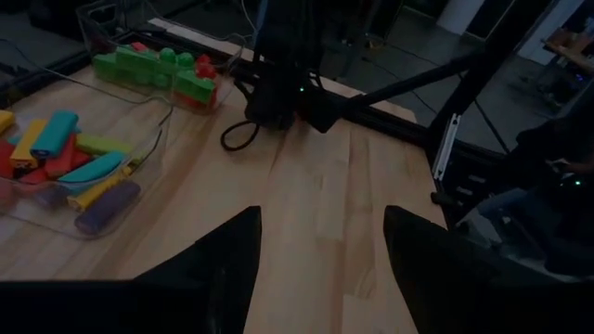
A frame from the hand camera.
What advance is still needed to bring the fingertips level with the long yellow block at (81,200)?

Roughly 0.213 m.

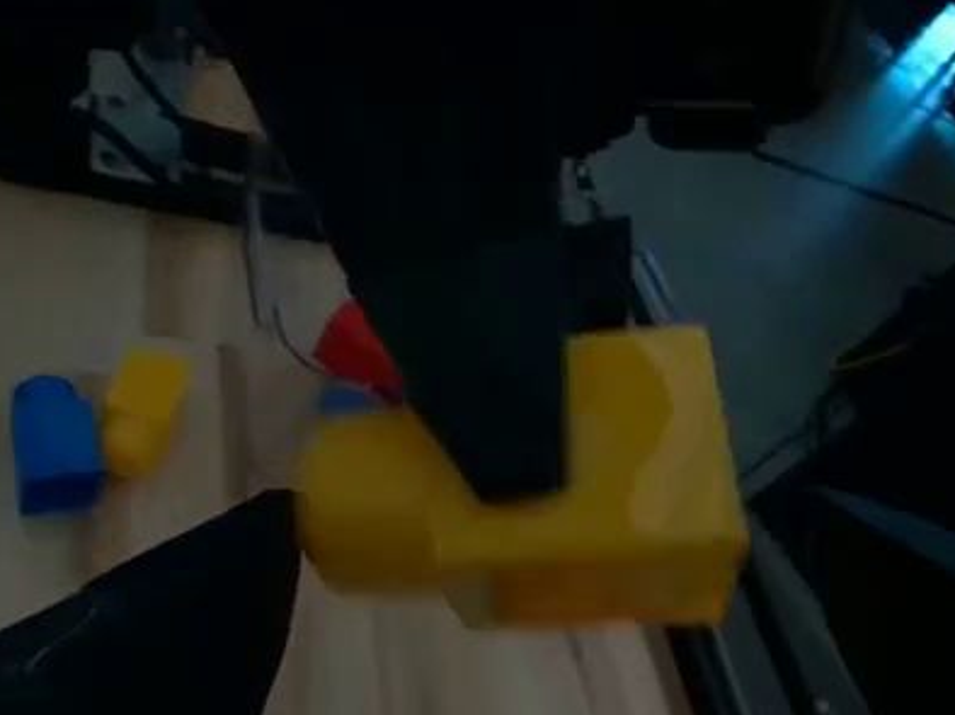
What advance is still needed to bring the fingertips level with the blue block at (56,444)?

Roughly 0.214 m.

